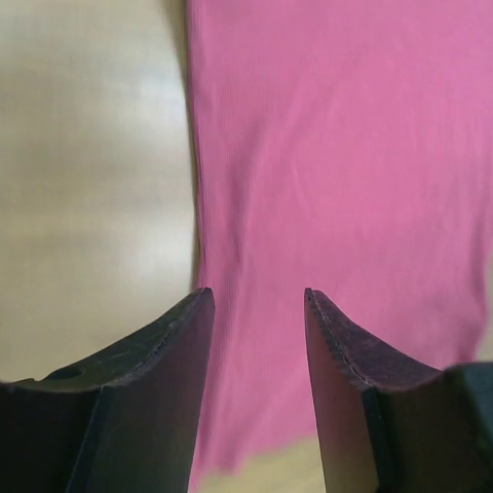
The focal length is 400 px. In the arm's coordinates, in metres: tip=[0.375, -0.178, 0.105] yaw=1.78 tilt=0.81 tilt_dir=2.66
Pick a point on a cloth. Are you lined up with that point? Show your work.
Cloth: at (361, 125)
Going straight down, the gripper lands at: (173, 242)
Error right in the picture ≈ 0.133 m
Error up in the picture ≈ 0.061 m
Picture right, in the arm's axes = (cos(yaw), sin(yaw)) = (cos(1.78), sin(1.78)) = (-0.208, 0.978)
Picture up, in the arm's axes = (-sin(yaw), cos(yaw)) = (-0.978, -0.208)
Move = error right · picture right + error up · picture up = 0.133 · (-0.208, 0.978) + 0.061 · (-0.978, -0.208) = (-0.087, 0.117) m
Target = tip + move = (0.375, -0.178) + (-0.087, 0.117) = (0.288, -0.061) m
Distance to move = √((-0.087)² + 0.117²) = 0.146 m
Lined up (within 0.02 m)? 0.146 ≥ 0.02, so no
